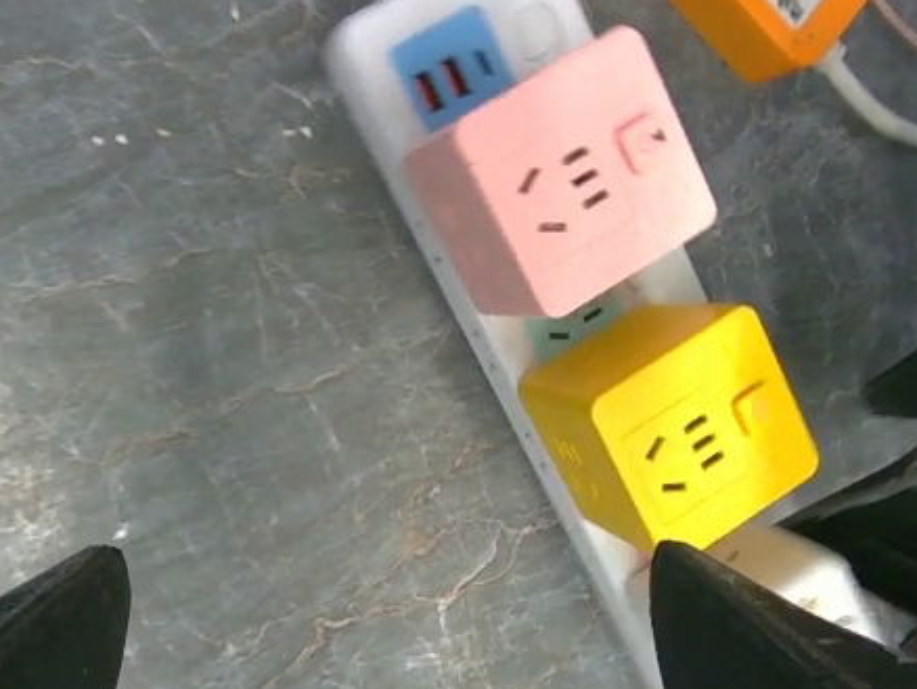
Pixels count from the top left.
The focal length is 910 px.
Input: Tell me which way, left or right, the TCP should go for the yellow cube adapter @ (662, 409). Tell me briefly.
Output: My answer: right.
Input: How close are the fingertips to the pink cube @ (557, 179), distance-wise? Tell me briefly.
Output: roughly 5in
